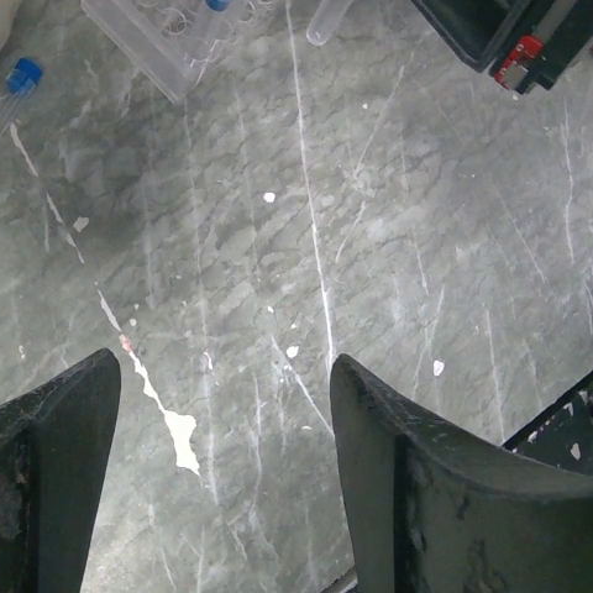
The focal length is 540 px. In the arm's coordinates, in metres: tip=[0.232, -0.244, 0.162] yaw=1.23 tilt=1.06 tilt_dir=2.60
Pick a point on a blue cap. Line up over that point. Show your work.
Blue cap: at (22, 79)
Spot straight below the gripper: (140, 368)
Gap right in the image ≈ -0.069 m
Gap up in the image ≈ 0.147 m
Image right, in the arm's axes = (cos(yaw), sin(yaw)) = (cos(1.23), sin(1.23)) = (0.334, 0.942)
Image up, in the arm's axes = (-sin(yaw), cos(yaw)) = (-0.942, 0.334)
Move = gap right × image right + gap up × image up = -0.069 × (0.334, 0.942) + 0.147 × (-0.942, 0.334) = (-0.162, -0.016) m
New position = tip + move = (0.232, -0.244) + (-0.162, -0.016) = (0.070, -0.260) m
Distance to move = √((-0.162)² + (-0.016)²) = 0.163 m
Lined up to begin with (within 0.02 m)? 0.163 ≥ 0.02, so no
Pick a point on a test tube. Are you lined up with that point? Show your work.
Test tube: at (5, 108)
Spot straight below the gripper: (140, 368)
Gap right in the image ≈ -0.078 m
Gap up in the image ≈ 0.136 m
Image right, in the arm's axes = (cos(yaw), sin(yaw)) = (cos(1.23), sin(1.23)) = (0.334, 0.942)
Image up, in the arm's axes = (-sin(yaw), cos(yaw)) = (-0.942, 0.334)
Move = gap right × image right + gap up × image up = -0.078 × (0.334, 0.942) + 0.136 × (-0.942, 0.334) = (-0.154, -0.028) m
New position = tip + move = (0.232, -0.244) + (-0.154, -0.028) = (0.078, -0.272) m
Distance to move = √((-0.154)² + (-0.028)²) = 0.157 m
Lined up (within 0.02 m)? 0.157 ≥ 0.02, so no
